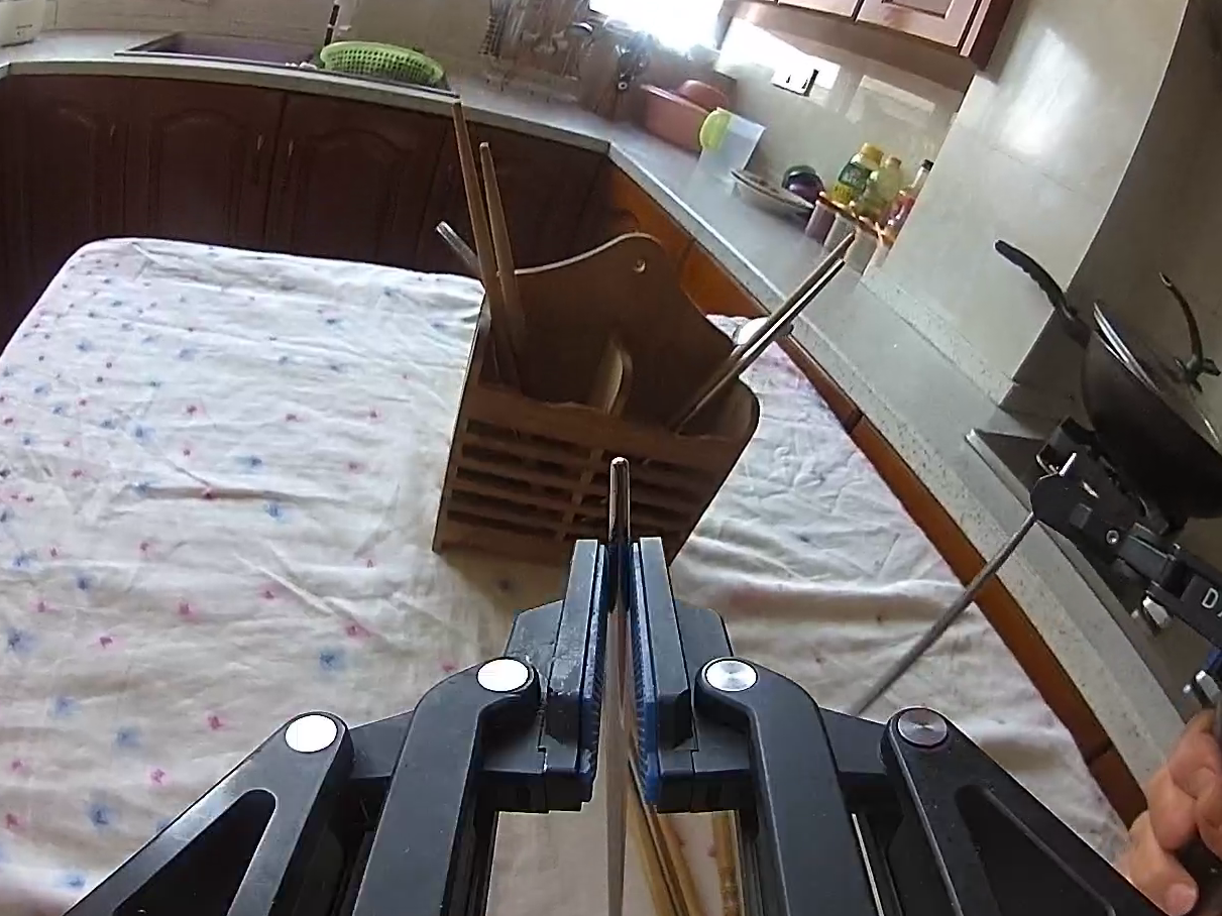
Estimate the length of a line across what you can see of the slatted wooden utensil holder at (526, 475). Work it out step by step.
Real span ≈ 14.4 cm
Opposite edges: (465, 379), (752, 431)
Span in pixels = √((752 − 465)² + (431 − 379)²) = 292 px
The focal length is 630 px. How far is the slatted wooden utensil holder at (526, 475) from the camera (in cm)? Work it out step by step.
Distance = focal length × real span / span in pixels = 630 × 14.4 / 292 = 31.1 cm
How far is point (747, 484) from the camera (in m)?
0.494
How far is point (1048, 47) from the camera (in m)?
0.676
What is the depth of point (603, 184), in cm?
130.0
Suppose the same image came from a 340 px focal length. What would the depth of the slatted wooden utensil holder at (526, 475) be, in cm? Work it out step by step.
Distance = focal length × real span / span in pixels = 340 × 14.4 / 292 = 16.8 cm
